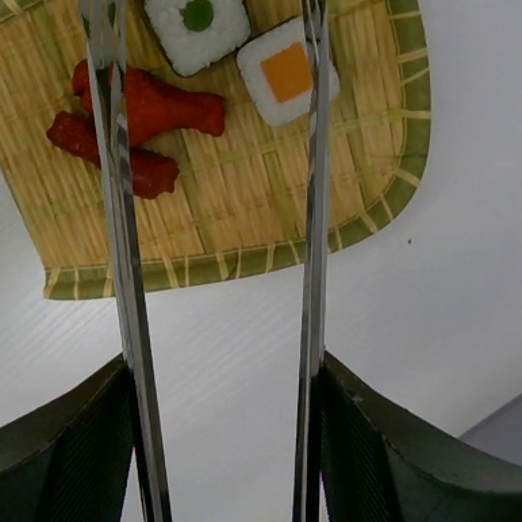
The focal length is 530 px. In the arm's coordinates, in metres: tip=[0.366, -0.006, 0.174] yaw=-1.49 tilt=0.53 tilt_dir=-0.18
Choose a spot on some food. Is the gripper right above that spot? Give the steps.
Food: pixel (191, 2)
Where the gripper would land: (186, 235)
Gap right in the picture ≈ 0.003 m
Gap up in the picture ≈ 0.106 m
Picture right, in the arm's axes = (cos(yaw), sin(yaw)) = (cos(-1.49), sin(-1.49)) = (0.081, -0.997)
Picture up, in the arm's axes = (-sin(yaw), cos(yaw)) = (0.997, 0.081)
Move = gap right × picture right + gap up × picture up = 0.003 × (0.081, -0.997) + 0.106 × (0.997, 0.081) = (0.106, 0.006) m
Target = tip + move = (0.366, -0.006) + (0.106, 0.006) = (0.472, 0.000) m
Length of the move = √(0.106² + 0.006²) = 0.106 m
Lined up (within 0.02 m)? 0.106 ≥ 0.02, so no
